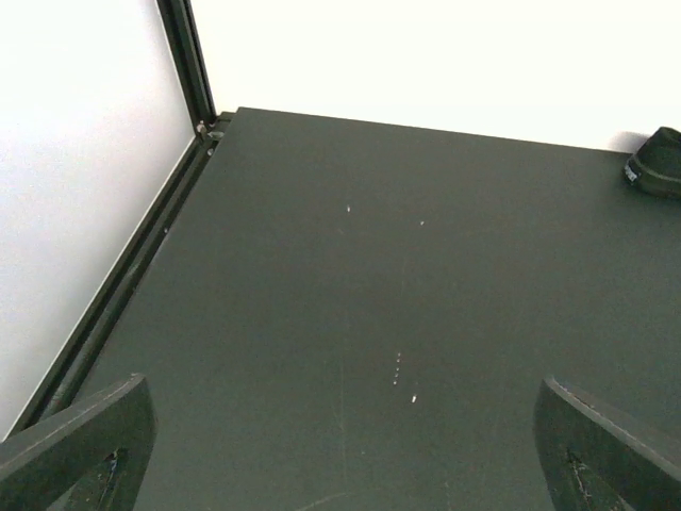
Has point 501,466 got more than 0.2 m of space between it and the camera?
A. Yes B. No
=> A
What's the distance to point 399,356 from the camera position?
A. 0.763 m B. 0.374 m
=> B
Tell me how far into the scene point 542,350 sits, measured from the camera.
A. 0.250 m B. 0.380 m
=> B
